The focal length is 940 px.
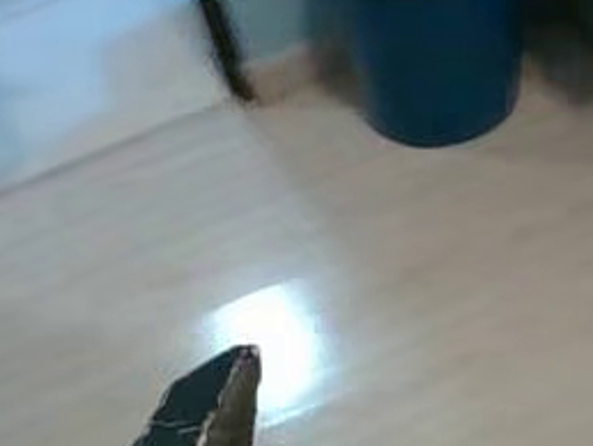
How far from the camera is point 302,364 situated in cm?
104.1

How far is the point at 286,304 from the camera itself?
3.644 feet

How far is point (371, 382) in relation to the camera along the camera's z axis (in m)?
1.004

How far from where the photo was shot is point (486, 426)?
0.934 meters

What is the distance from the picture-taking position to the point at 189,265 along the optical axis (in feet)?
3.919

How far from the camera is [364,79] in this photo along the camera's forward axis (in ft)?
3.956

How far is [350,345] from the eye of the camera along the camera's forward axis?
3.426 ft
